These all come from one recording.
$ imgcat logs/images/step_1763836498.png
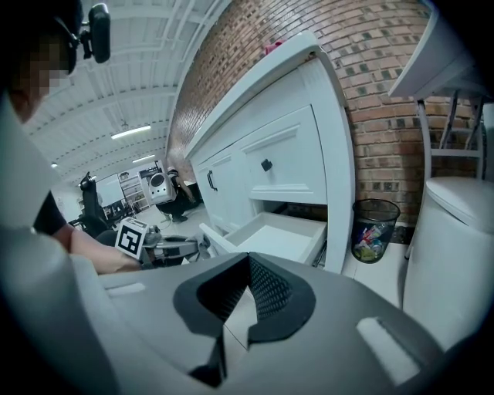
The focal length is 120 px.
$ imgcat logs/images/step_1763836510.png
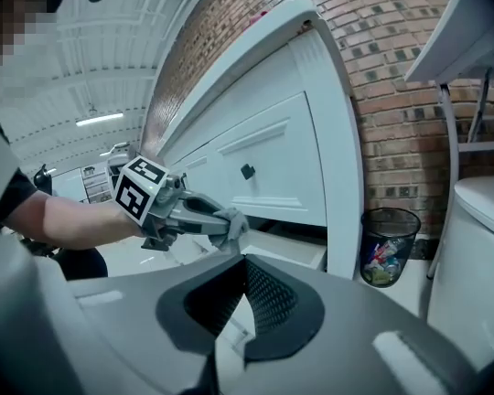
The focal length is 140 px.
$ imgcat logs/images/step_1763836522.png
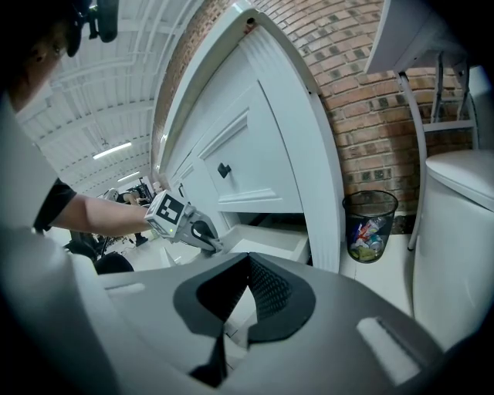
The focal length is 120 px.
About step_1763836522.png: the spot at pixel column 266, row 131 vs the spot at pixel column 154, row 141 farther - the spot at pixel column 154, row 141
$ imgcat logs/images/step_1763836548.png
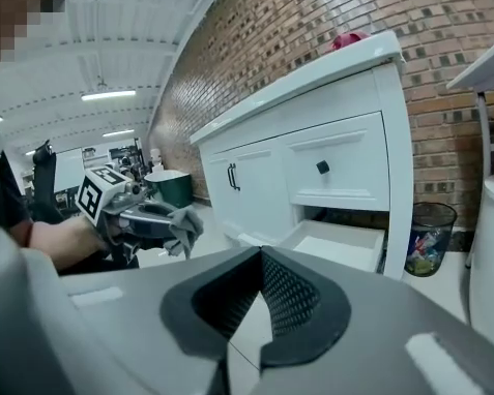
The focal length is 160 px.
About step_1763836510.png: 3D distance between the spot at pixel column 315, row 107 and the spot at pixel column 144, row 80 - 12 feet
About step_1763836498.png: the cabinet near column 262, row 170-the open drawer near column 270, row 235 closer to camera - the cabinet
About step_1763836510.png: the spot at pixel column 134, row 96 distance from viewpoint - 8 feet
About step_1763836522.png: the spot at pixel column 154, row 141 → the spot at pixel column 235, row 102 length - 12 feet
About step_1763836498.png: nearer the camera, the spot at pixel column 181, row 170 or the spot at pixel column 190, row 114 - the spot at pixel column 190, row 114
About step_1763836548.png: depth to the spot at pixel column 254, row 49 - 3 feet
